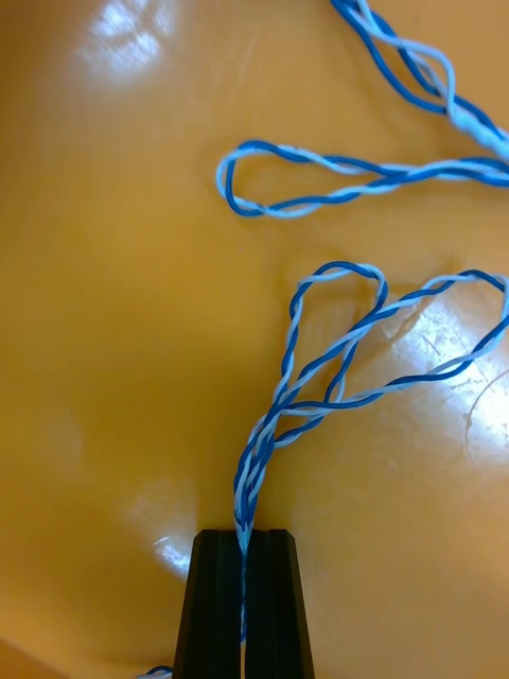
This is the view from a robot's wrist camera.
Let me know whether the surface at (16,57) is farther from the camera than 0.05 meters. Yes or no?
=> Yes.
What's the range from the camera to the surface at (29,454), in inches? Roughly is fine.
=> Close to 4 inches.
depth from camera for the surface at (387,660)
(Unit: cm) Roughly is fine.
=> It's about 12 centimeters away.
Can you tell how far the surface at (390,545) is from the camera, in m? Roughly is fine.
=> 0.11 meters.
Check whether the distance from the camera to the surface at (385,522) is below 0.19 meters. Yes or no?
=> Yes.
